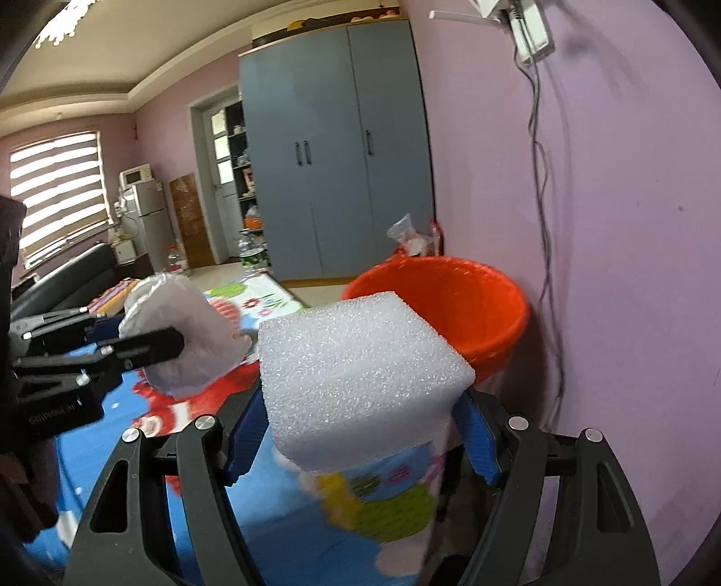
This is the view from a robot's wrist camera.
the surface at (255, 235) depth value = 8.0 ft
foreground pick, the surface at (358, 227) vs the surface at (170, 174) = The surface at (358, 227)
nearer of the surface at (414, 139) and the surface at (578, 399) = The surface at (578, 399)
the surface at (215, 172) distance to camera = 9.3 ft
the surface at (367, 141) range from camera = 5.0 ft
